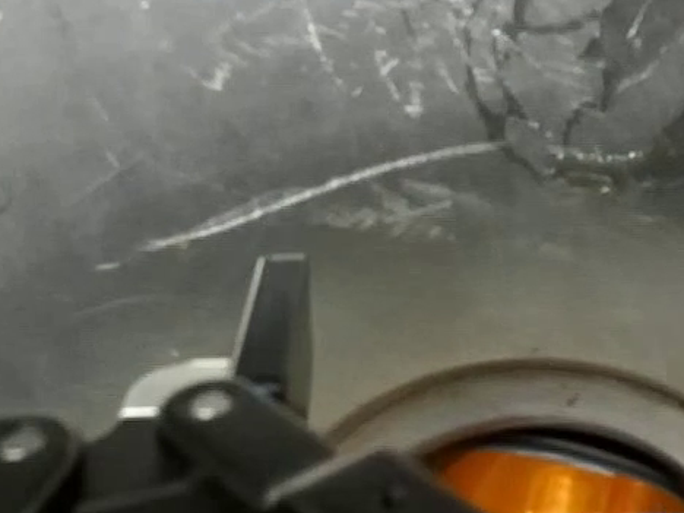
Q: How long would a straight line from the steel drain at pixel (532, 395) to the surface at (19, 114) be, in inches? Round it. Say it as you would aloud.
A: Four inches.
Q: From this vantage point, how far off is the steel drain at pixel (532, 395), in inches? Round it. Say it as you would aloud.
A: Seven inches.
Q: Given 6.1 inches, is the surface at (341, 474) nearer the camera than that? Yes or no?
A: Yes.
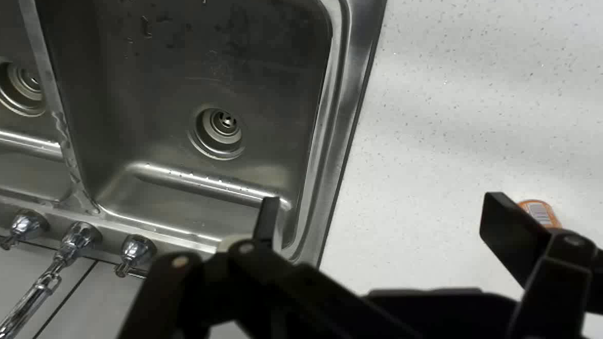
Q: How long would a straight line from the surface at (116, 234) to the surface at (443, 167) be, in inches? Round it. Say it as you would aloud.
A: Twenty-two inches.
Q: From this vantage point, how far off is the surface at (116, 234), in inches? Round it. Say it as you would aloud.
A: Twenty-six inches.
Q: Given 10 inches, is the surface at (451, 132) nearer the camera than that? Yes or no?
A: No.
